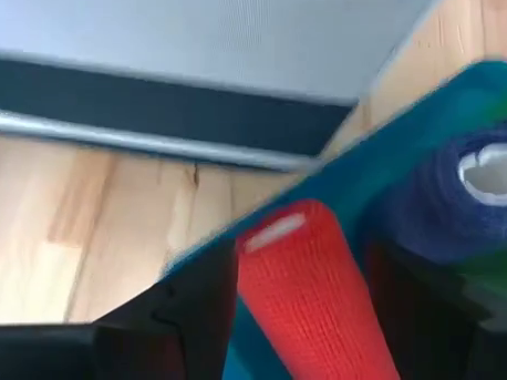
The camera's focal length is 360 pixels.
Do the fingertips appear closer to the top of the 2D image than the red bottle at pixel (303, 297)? Yes.
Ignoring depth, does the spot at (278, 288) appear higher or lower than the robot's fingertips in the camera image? In the camera image, the spot at (278, 288) appears lower than the robot's fingertips.
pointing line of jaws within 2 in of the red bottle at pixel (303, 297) Yes
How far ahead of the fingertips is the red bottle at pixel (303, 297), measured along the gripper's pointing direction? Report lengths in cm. About 0.8 cm, forward only.
